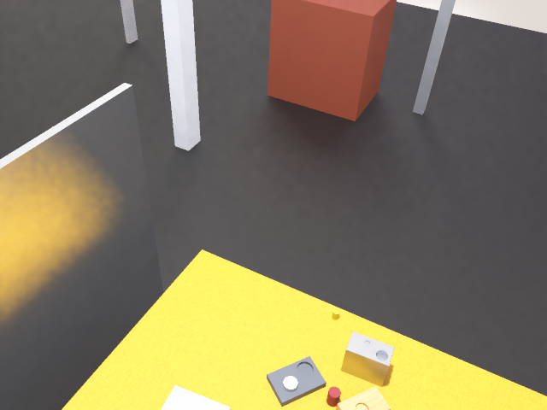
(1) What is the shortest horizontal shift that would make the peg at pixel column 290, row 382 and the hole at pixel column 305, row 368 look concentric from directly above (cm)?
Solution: 4.7 centimetres.
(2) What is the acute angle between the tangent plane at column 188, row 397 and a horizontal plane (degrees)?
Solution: 0°.
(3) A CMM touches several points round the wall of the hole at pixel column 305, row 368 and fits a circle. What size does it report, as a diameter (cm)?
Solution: 3.2 centimetres.
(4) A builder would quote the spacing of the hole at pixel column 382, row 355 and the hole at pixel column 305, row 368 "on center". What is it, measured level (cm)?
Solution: 14.0 centimetres.
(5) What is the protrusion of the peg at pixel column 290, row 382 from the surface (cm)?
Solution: 1.1 centimetres.
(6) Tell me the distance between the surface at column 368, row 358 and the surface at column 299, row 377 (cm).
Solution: 13.9 centimetres.
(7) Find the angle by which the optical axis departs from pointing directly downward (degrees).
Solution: 49°.
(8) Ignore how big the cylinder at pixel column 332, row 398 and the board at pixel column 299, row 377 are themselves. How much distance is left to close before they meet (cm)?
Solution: 2.0 centimetres.
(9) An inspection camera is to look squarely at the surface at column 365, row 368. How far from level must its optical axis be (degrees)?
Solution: 0°.
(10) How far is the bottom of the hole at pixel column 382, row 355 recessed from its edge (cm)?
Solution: 1.1 centimetres.
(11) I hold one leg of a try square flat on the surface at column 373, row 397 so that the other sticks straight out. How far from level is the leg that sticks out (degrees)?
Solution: 90°.
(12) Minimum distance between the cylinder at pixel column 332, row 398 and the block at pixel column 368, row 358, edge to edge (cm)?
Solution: 5.7 centimetres.
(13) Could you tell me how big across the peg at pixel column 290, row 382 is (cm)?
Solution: 2.7 centimetres.
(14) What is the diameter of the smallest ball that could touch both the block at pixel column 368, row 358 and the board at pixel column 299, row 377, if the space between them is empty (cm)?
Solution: 4.5 centimetres.
